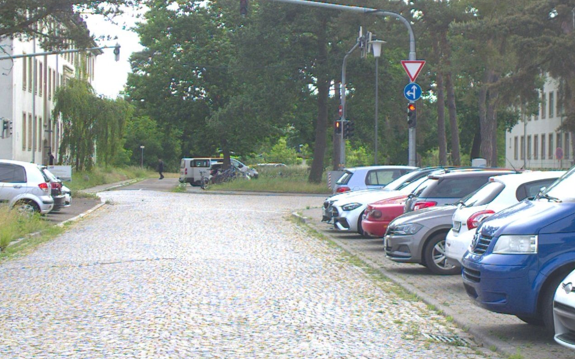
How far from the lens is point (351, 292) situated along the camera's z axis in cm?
1906

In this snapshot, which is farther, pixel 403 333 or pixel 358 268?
pixel 358 268

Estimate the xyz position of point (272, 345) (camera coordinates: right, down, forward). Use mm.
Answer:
(-130, 1417, 13414)

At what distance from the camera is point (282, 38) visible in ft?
258

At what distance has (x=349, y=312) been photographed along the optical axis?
16331mm

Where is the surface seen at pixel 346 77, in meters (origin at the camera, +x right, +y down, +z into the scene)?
(2.95, -5.06, 78.39)

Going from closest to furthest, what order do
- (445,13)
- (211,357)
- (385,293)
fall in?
(211,357) < (385,293) < (445,13)

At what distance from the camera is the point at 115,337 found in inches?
531

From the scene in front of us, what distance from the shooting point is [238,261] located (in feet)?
77.8

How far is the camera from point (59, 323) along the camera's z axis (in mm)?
14672

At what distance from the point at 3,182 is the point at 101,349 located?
80.7 feet

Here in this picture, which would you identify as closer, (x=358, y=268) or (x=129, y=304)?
(x=129, y=304)

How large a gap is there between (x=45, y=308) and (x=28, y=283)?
336cm

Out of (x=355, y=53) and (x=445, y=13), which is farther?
(x=355, y=53)

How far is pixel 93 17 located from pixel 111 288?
127ft

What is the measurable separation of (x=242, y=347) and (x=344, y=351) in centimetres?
86

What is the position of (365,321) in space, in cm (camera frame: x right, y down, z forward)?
(78, 140, 1553)

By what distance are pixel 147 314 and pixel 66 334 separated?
1629 mm

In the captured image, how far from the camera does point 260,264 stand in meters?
23.3

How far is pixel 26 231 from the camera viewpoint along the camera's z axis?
2904 cm

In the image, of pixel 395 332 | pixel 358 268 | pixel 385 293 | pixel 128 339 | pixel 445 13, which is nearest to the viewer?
pixel 128 339

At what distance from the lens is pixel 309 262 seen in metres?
24.2

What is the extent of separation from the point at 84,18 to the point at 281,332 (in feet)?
157
